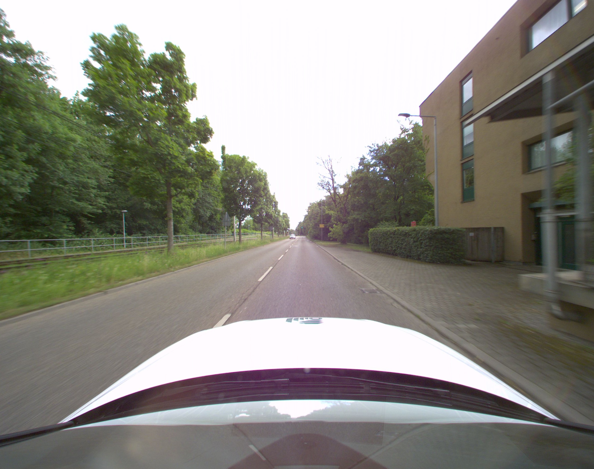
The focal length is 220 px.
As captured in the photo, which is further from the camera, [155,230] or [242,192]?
[155,230]

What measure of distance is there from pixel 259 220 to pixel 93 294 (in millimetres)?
30169

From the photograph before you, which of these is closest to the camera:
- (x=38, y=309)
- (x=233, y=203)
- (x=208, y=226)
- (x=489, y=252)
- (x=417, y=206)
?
(x=38, y=309)

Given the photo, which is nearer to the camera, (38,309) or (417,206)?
(38,309)

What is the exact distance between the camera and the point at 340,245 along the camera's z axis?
25.8 meters

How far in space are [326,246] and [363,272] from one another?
17.0 m

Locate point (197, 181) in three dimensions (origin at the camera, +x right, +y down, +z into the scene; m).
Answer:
(-5.29, -2.61, 11.34)

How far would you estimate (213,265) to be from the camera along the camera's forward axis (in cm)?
1084

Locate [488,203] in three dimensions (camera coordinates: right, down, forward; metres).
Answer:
(10.85, -1.70, 12.88)

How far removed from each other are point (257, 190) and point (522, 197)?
18717 millimetres

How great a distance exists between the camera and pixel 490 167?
501 inches

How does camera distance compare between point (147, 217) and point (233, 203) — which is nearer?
point (233, 203)

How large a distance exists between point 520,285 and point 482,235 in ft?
33.1

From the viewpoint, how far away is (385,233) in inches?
597

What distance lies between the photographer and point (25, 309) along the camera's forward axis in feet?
14.1

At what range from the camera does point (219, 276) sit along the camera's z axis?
806 cm

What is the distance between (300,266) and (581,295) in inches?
333

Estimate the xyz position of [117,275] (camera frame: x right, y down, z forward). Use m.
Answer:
(-5.79, 1.32, 7.01)

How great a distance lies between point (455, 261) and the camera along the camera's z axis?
10.8 m

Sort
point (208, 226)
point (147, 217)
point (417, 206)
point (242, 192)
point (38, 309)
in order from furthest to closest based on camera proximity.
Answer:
point (208, 226), point (147, 217), point (242, 192), point (417, 206), point (38, 309)

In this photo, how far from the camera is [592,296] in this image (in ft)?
9.19

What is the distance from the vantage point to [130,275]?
24.1 feet

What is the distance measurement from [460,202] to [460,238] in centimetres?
585
